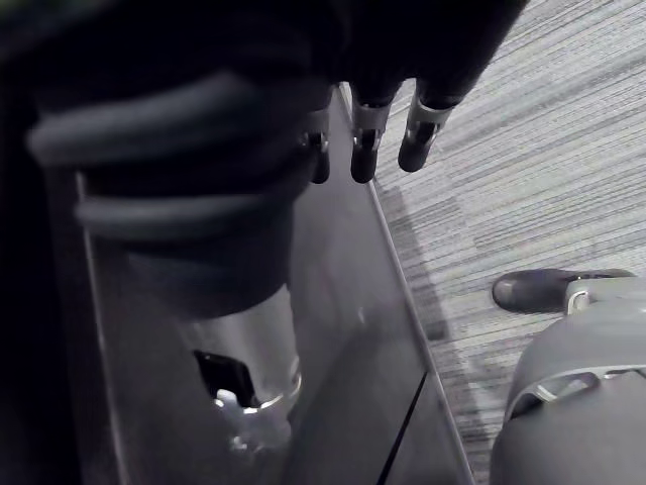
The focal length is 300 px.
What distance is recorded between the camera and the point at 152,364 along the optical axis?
0.126 m

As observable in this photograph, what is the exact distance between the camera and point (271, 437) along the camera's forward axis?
0.088m

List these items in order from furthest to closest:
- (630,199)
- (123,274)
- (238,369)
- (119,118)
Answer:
(630,199)
(123,274)
(238,369)
(119,118)

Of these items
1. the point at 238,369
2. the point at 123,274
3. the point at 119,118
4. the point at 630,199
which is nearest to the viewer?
the point at 119,118

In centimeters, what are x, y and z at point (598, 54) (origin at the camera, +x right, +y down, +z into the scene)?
(50.1, -34.8, 52.6)

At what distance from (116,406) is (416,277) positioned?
609mm

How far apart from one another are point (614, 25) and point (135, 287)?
32.34 inches

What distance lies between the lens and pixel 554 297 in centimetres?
50.2

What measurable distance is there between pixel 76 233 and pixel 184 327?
85 millimetres

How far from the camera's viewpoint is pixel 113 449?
10.6 centimetres

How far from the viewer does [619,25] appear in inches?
20.06

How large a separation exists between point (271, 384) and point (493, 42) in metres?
0.100

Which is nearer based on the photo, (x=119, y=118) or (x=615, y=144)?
(x=119, y=118)

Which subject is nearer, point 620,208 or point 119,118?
point 119,118

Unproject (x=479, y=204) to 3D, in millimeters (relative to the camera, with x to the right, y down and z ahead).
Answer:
(325, -93, 600)

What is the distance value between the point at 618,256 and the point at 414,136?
58.7cm

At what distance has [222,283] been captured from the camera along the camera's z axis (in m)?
0.062

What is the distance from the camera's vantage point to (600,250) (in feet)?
1.698

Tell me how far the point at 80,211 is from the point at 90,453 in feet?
0.306

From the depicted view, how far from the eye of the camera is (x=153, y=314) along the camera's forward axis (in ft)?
0.437

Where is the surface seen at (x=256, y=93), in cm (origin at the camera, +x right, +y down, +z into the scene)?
(-0.9, -2.5, 4.8)

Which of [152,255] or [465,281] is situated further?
[465,281]

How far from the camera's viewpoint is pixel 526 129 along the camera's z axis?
0.570 m
